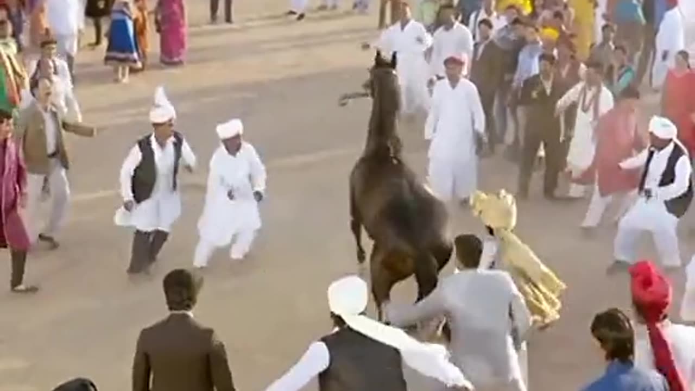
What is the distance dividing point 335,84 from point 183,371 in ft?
30.8

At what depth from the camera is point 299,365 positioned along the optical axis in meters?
5.01

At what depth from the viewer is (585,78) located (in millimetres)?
10352

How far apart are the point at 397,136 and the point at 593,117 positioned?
316 cm

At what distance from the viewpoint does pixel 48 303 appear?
8.71 m

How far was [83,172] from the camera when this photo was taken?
11.5 metres

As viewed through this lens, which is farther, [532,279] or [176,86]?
[176,86]

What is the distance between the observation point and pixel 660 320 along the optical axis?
18.0 ft

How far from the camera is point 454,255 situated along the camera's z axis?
8859 mm

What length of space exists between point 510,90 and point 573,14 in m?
2.45

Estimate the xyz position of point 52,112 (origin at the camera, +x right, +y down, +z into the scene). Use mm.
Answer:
(-2003, -563, 9398)

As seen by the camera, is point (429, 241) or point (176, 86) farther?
point (176, 86)

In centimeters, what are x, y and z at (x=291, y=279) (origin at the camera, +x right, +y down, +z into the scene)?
(-37, 55, 906)

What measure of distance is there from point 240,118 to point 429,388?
7.80 m

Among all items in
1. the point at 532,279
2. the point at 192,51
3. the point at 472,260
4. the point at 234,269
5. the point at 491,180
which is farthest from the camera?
the point at 192,51

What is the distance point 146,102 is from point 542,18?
159 inches

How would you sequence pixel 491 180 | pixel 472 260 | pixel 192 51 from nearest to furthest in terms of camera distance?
pixel 472 260 < pixel 491 180 < pixel 192 51

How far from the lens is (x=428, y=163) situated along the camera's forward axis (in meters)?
11.3

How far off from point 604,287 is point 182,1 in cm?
740

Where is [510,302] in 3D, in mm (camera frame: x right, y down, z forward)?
(705, 461, 5973)

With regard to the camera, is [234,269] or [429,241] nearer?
[429,241]

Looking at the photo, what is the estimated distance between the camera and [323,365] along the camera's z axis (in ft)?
16.4

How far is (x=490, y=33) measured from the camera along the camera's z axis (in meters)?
11.9
